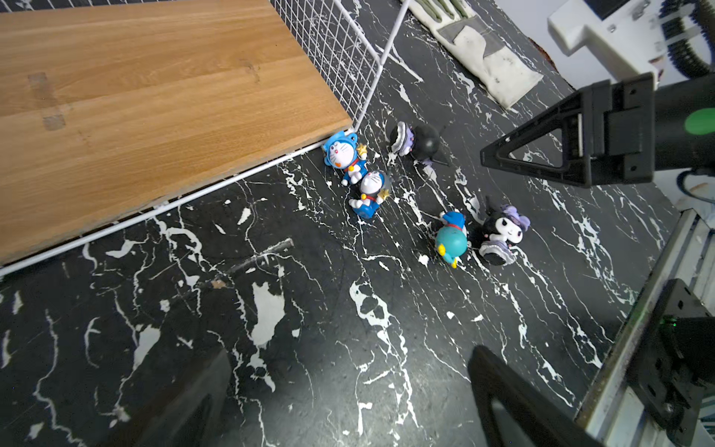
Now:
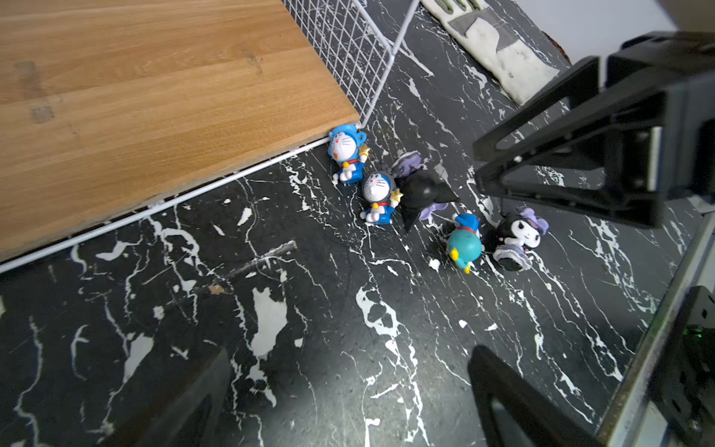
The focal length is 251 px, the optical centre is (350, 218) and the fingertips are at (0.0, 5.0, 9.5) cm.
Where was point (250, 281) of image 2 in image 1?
[249, 276]
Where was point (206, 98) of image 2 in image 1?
[206, 106]
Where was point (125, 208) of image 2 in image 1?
[133, 208]
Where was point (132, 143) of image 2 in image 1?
[138, 149]
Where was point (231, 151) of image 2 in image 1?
[231, 154]
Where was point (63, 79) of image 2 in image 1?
[72, 89]
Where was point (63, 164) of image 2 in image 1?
[74, 168]
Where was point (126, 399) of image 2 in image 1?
[135, 385]
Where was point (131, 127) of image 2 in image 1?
[137, 133]
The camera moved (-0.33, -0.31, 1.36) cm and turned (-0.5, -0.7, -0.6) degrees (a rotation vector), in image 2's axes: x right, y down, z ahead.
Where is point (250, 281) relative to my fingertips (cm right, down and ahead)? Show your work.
Same point in image 1: (249, 276)
Lens distortion: small
Corrected for the turn = (249, 276) rotated by (0.5, 0.7, 0.6) degrees = (252, 272)
Shift in y = 272 - 281 = -9 px, too small to triangulate
Depth: about 17.8 cm
Right of the camera: about -7.1 cm
Down from the camera: about 4.2 cm
Offset = (right, down, depth) - fingertips = (-7.1, 4.2, 17.8) - (0.0, 5.0, 9.5) = (-7.1, -0.8, 8.3) cm
Between the fingers? no
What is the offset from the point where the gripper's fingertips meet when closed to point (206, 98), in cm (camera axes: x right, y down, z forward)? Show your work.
Same point in image 1: (206, 106)
Lens distortion: small
Corrected for the turn = (206, 106) rotated by (0.5, 0.7, 0.6) degrees = (211, 103)
Shift in x = 211 - 206 = 5 px, too small to triangulate
Depth: about 20.4 cm
Right of the camera: about -11.7 cm
Down from the camera: about -9.1 cm
Offset = (right, down, depth) - fingertips = (-11.7, -9.1, 20.4) - (0.0, 5.0, 9.5) = (-11.7, -14.1, 10.9) cm
Between the fingers? no
